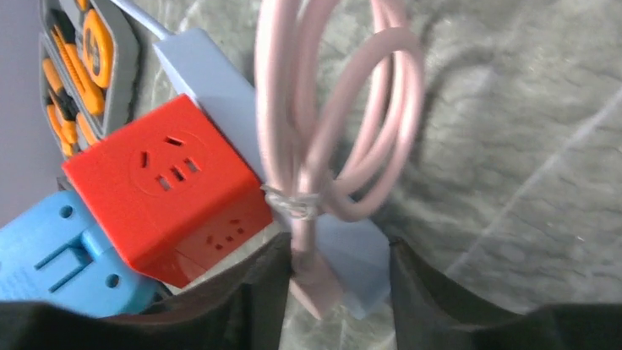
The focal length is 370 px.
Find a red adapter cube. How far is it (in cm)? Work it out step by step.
Pixel: (165, 182)
Edge pixels: (107, 235), (234, 150)
Span in pixels = sqrt((234 - 107)**2 + (235 - 150)**2) = 153 px
True span ~ 6.5 cm
Distance = focal length * true span / span in pixels = 370 * 6.5 / 153 = 15.7 cm
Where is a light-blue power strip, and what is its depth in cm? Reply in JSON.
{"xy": [57, 265], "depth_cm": 17.6}
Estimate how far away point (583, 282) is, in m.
0.132
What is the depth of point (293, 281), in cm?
14.5
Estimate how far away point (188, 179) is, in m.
0.168
